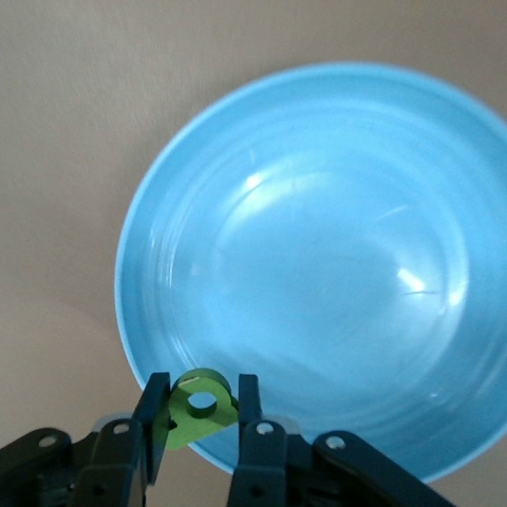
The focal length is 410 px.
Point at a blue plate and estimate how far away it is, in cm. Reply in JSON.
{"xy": [343, 235], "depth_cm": 20.0}
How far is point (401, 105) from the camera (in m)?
0.175
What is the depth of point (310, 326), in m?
0.208
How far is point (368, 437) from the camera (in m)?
0.208
